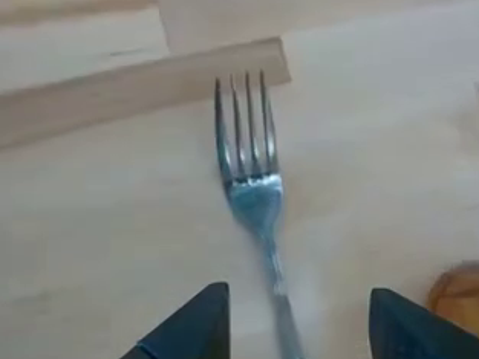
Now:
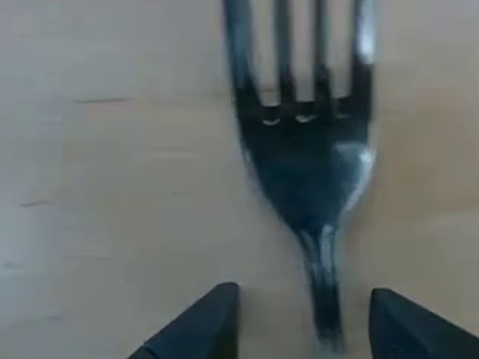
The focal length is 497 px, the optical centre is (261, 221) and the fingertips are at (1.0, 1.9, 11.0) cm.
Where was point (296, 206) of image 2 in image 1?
[250, 220]
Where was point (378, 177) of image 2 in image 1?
[288, 202]
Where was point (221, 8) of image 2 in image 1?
[212, 134]
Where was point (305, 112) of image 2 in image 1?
[250, 177]
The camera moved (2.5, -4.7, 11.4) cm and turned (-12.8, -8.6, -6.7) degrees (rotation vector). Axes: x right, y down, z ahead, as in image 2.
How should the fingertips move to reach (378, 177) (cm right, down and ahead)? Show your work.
In image 1: (288, 202)
Lens distortion: small
Corrected for the turn = (288, 202) rotated by (12.8, 8.6, 6.7) degrees = (375, 94)
Shift in y = 94 - 177 = -83 px
Pixels from centre = 94 - 221 = -127 px
Depth = (focal length × move down - pixels from centre × move ahead) / shift = (497 × (-4.7) - (-127) × 11.4) / (-83) = (-2335.9 - (-1447.8)) / (-83) = -888.1 / (-83) = 10.7 cm
Right of the camera = (x - centre x) × depth / focal length = (378 - 261) × 10.7 / 497 = 2.5 cm
Down from the camera = (y - centre y) × depth / focal length = (177 - 221) × 10.7 / 497 = -0.9 cm
From the fingertips = (right, down, depth) - fingertips = (2.5, -0.9, 10.7) - (1.0, 1.9, 11.0) = (1.5, -2.8, -0.3) cm
Would closing now pinch that exact spot? no
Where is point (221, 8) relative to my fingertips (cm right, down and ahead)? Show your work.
In image 1: (212, 134)
Lens distortion: small
Corrected for the turn = (212, 134) rotated by (12.8, 8.6, 6.7) degrees = (304, 12)
Shift in x = 304 - 221 = 83 px
Pixels from centre = 304 - 261 = 43 px
Depth = (focal length × move right - pixels from centre × move ahead) / shift = (497 × 2.5 - 43 × 11.4) / 83 = (1242.5 - 490.2) / 83 = 752.3 / 83 = 9.1 cm
Right of the camera = (x - centre x) × depth / focal length = (221 - 261) × 9.1 / 497 = -0.7 cm
Down from the camera = (y - centre y) × depth / focal length = (8 - 221) × 9.1 / 497 = -3.9 cm
From the fingertips = (right, down, depth) - fingertips = (-0.7, -3.9, 9.1) - (1.0, 1.9, 11.0) = (-1.7, -5.8, -1.9) cm
Would closing now pinch that exact spot? no
